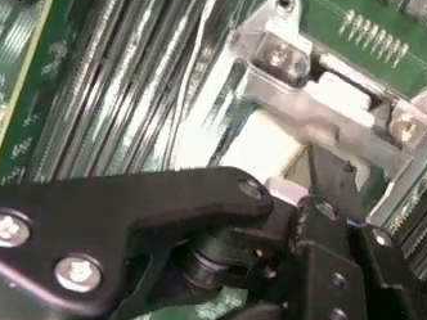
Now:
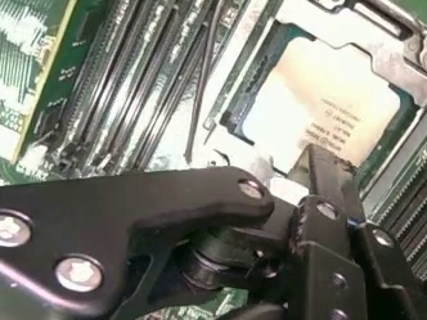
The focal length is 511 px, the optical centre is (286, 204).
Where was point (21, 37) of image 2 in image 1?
out of view
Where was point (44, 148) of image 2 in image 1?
hidden
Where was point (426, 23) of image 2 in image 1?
[395, 92]
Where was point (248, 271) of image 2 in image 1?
on the gripper
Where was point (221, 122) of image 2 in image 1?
hidden
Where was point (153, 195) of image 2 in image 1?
on the gripper
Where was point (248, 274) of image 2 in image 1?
on the gripper
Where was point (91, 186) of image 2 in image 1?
on the gripper
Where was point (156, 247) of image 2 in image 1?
on the gripper
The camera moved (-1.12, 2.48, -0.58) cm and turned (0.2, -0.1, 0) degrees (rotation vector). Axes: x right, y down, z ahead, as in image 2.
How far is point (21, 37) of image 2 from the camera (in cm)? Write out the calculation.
Match in image 1: out of view, so can't triangulate
Depth by eye ≈ 17.1 cm
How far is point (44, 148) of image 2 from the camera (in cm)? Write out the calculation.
Match in image 1: hidden, so can't triangulate
Depth by eye ≈ 17.1 cm
